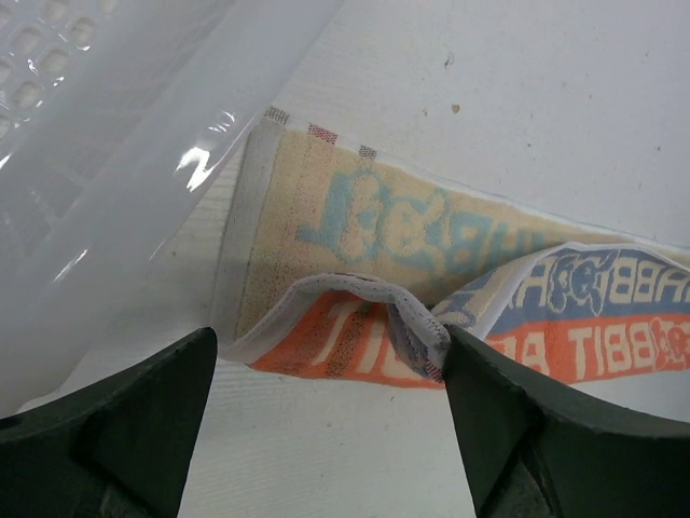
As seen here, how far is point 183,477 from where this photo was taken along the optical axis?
0.116m

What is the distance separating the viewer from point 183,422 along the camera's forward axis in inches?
4.59

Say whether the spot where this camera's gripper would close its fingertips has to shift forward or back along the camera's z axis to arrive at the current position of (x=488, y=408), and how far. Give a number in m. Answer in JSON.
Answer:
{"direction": "back", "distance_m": 0.048}

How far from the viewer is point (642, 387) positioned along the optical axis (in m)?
0.418

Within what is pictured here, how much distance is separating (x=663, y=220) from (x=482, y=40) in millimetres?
275

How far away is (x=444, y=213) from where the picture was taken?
0.261m

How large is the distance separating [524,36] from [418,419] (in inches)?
10.36

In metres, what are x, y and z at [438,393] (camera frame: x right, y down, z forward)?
(0.057, 0.087, 0.278)

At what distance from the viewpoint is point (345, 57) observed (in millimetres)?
217

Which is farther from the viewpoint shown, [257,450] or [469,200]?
[469,200]

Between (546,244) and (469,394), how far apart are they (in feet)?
0.761

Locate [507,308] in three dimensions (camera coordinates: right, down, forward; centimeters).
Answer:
(10.8, 3.2, 29.1)

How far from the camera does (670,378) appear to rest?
0.447 m

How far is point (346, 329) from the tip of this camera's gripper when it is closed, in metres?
0.066

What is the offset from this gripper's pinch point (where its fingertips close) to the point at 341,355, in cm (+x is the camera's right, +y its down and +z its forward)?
(0.3, 2.3, 6.7)

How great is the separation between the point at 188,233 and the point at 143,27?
8.6 centimetres

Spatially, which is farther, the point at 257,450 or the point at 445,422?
the point at 445,422

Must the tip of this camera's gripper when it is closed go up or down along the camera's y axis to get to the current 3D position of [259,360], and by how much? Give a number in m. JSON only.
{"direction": "down", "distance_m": 0.024}

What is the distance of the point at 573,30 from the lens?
0.987 ft

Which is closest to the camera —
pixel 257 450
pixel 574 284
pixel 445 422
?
pixel 257 450

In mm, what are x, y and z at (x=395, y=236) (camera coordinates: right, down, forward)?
(25, -15, 245)

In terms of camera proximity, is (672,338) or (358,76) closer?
(358,76)

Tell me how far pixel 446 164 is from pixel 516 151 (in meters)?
0.064

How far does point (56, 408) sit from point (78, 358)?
0.107 m

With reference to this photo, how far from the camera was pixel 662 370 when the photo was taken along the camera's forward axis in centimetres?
43.5

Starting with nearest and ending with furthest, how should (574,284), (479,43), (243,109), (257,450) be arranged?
(243,109), (257,450), (479,43), (574,284)

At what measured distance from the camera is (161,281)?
18.7cm
